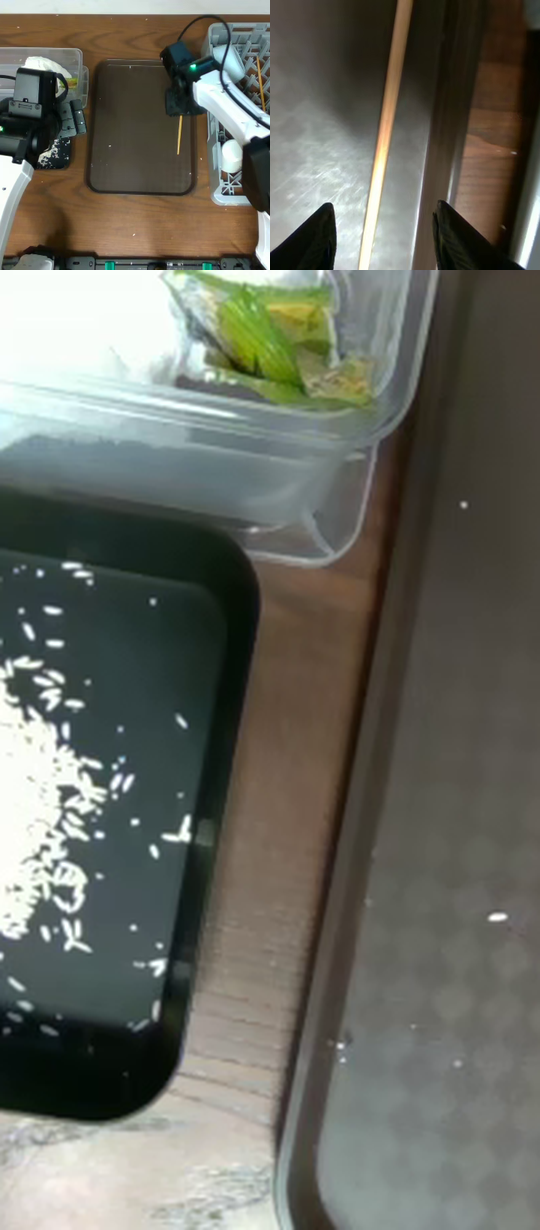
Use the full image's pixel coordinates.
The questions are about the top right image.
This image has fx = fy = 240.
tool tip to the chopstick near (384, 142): 4.9 cm.
